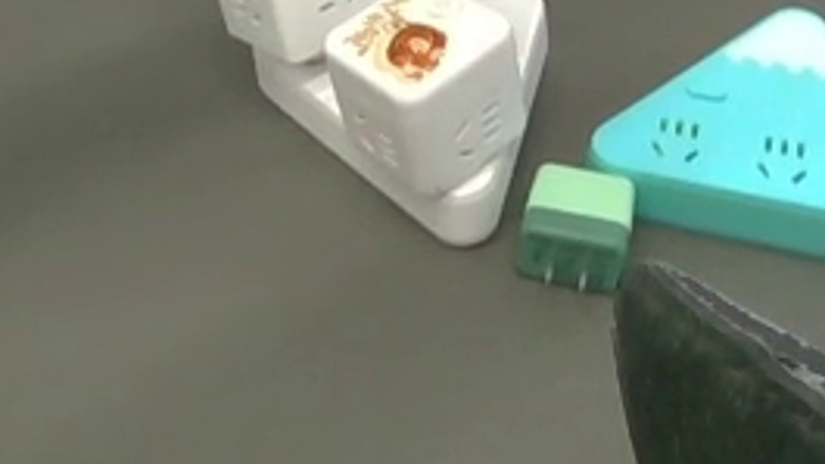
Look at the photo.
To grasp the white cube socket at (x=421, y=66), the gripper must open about 7.9 centimeters.
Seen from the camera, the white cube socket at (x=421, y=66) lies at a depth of 45.0 centimeters.
